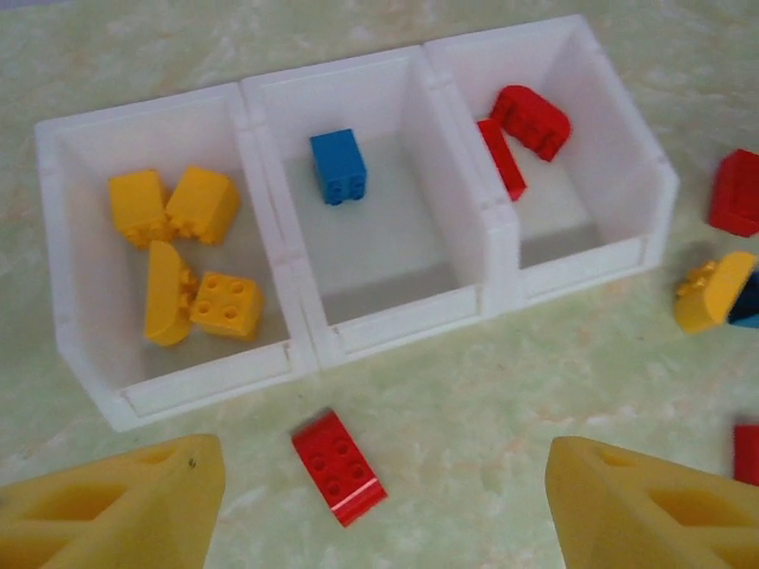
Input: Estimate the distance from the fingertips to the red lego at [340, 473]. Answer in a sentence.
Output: The gap from the gripper tips to the red lego at [340, 473] is around 197 millimeters.
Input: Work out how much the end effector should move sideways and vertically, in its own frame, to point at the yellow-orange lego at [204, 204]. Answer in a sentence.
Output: In gripper coordinates, pointing the fingers straight at the yellow-orange lego at [204, 204] calls for a shift of 122 millimeters left and 32 millimeters down.
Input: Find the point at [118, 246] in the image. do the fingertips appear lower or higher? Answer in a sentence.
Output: The fingertips are lower in the image.
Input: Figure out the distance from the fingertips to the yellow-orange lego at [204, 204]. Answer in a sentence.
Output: The gap between the jaw tips and the yellow-orange lego at [204, 204] is about 257 millimeters.
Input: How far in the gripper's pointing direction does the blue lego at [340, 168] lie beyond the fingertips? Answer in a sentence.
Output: The along-axis distance from the fingertips to the blue lego at [340, 168] works out to 251 millimeters.
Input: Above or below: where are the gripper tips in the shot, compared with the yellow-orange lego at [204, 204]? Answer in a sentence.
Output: In the shot, the gripper tips are below the yellow-orange lego at [204, 204].
